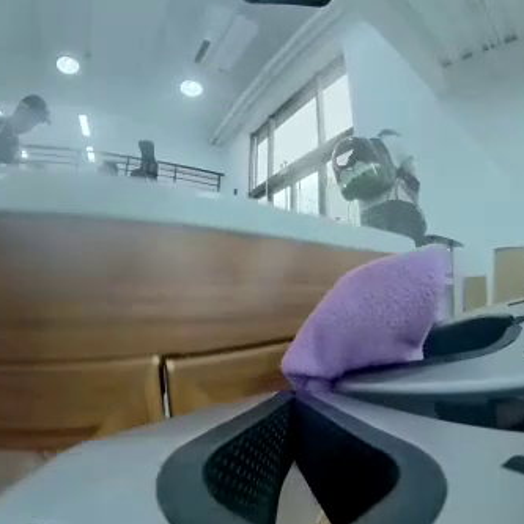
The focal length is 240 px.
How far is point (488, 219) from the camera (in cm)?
158.6
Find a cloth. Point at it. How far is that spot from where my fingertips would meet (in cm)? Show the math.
Where the fingertips would meet: at (303, 383), depth ≈ 11.0 cm
Cloth: at (375, 317), depth ≈ 10.4 cm
Ahead = object depth - fingertip depth = 10.4 - 11.0 = -0.6 cm
Right of the fingertips ≈ 3.3 cm
Down from the fingertips ≈ -3.4 cm
Total distance = √(ahead² + right² + down²) = √((-0.6)² + 3.3² + (-3.4)²) = 4.8 cm
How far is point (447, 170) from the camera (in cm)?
182.4
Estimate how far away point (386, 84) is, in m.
2.199
